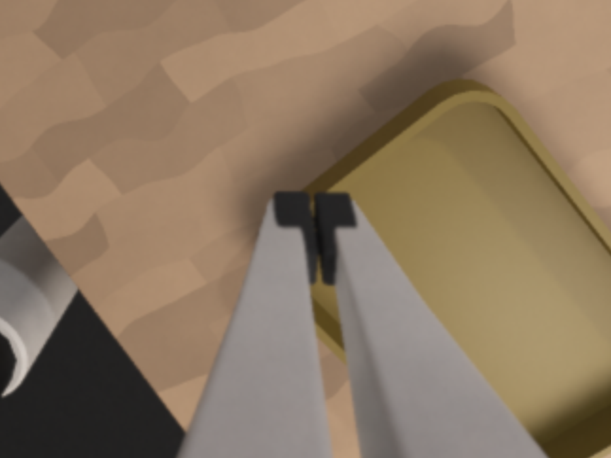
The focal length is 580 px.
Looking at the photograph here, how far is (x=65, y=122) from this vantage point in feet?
1.290

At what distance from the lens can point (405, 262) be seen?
44.8 centimetres

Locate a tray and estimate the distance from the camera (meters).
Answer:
(517, 275), 0.456 meters

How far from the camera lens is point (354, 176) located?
38.2cm

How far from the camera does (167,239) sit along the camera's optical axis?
43.8 centimetres

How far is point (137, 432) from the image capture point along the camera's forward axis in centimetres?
165.3

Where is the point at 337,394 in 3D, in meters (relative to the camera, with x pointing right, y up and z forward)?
(0.026, -0.134, 0.509)

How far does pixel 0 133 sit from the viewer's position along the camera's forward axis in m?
0.396

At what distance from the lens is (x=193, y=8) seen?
360 mm

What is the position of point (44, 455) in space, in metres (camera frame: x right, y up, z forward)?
(-0.722, -0.612, 1.684)

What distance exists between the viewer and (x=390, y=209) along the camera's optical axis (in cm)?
42.7
